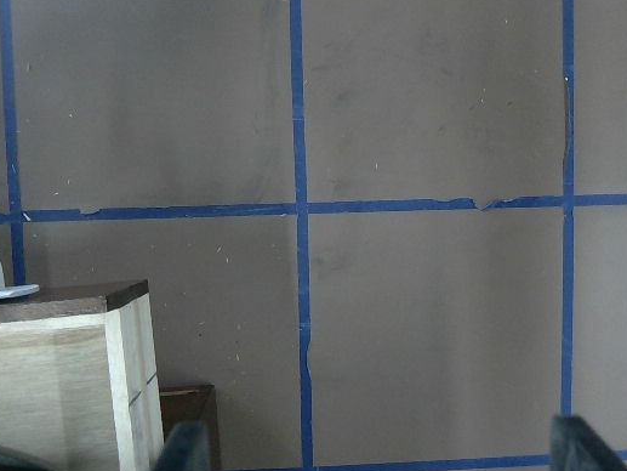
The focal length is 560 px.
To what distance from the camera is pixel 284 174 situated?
48.9 centimetres

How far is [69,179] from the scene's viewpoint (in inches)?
19.15

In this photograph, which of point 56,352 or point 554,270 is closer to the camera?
point 56,352

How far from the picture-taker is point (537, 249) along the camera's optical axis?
49.9 centimetres

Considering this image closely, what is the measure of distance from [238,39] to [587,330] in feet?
1.33

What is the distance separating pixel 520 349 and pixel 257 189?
0.28 meters

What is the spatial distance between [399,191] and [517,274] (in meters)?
0.13

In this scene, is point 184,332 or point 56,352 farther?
point 184,332

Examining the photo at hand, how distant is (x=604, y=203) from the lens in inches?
19.53

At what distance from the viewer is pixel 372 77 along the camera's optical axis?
0.48 meters

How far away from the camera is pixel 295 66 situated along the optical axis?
481mm

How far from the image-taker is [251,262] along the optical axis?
1.626ft

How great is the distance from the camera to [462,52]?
482 mm

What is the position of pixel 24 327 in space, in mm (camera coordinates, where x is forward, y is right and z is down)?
(333, -167, 53)

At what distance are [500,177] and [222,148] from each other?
24.5cm

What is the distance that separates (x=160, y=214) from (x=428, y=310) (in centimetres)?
25.0

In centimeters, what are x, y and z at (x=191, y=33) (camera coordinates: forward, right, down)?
(47.7, -10.3, -17.1)

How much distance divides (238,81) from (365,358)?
10.50 inches

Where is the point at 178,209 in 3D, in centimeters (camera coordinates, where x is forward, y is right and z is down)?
(49.0, -11.6, -2.3)

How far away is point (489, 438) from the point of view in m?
0.51
